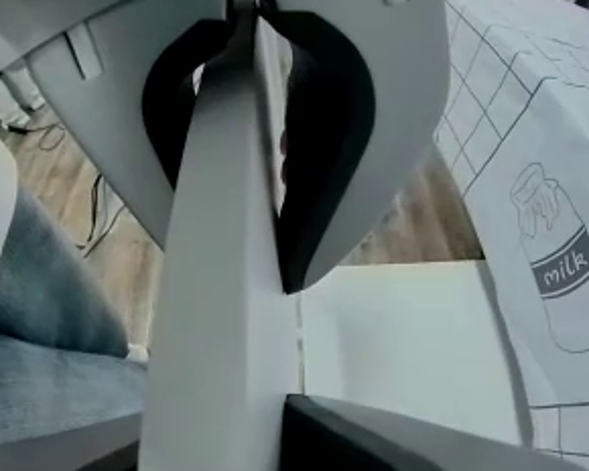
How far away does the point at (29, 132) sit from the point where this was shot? 53.6 inches.
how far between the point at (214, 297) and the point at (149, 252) 41.3 inches.
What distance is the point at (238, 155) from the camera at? 3.4 inches.
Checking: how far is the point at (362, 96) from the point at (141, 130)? 2.1 inches.
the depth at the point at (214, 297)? 2.4 inches.
